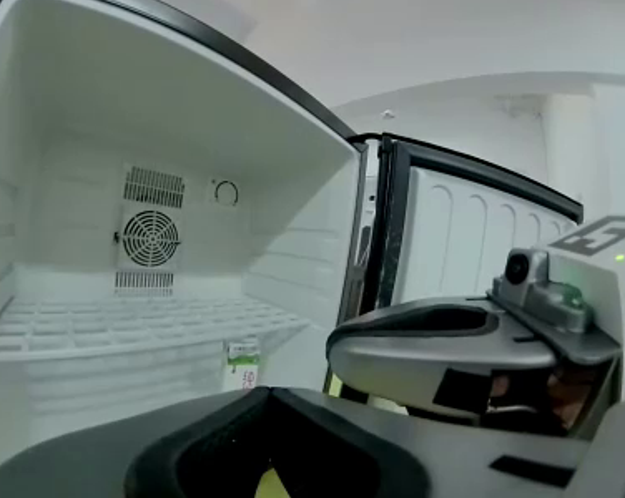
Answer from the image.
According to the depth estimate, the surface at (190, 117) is 23.0 centimetres from the camera.
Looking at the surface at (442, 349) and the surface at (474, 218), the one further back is the surface at (474, 218).
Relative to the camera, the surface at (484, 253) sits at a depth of 33.2 centimetres.
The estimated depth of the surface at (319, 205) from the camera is 35.3 centimetres.
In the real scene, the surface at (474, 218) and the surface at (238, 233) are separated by 37.2 centimetres, point to point.
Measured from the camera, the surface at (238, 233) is 43.2 centimetres away.
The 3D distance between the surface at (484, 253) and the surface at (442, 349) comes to 29.9 centimetres.
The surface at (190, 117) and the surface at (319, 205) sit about 20.1 centimetres from each other.
